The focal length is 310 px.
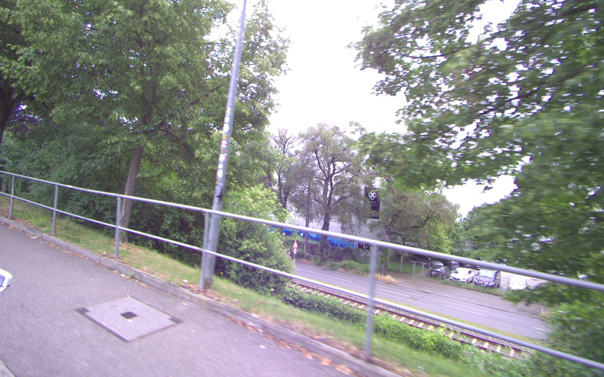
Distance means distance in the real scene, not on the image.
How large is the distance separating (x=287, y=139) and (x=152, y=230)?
116 ft

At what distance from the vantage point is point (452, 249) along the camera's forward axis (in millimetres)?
44523

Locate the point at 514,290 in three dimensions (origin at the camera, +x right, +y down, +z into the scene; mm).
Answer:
(21179, 9012, 31084)

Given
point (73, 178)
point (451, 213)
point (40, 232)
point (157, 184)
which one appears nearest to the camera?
point (40, 232)

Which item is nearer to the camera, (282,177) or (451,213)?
(451,213)

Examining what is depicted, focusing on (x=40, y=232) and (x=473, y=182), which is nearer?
(x=473, y=182)

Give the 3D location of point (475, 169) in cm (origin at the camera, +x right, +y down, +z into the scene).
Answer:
(230, -36, 414)

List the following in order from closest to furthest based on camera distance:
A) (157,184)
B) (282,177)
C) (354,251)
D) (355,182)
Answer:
1. (157,184)
2. (355,182)
3. (354,251)
4. (282,177)

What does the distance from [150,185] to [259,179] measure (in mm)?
3178

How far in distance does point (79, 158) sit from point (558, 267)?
32.5 feet

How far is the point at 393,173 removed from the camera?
182 inches

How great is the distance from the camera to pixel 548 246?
13.2 feet

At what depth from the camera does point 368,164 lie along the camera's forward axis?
15.2 feet

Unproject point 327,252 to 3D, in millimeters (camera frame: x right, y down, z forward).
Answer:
(3063, 6797, 39713)

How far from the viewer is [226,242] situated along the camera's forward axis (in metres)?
9.67

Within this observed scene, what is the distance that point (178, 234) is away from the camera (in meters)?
9.12

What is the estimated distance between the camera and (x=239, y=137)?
22.0 ft

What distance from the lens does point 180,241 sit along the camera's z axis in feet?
33.1

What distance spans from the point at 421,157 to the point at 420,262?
143 ft

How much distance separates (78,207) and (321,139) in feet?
94.9

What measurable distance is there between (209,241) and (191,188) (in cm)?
312

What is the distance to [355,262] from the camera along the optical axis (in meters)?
37.2

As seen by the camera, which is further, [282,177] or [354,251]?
[282,177]
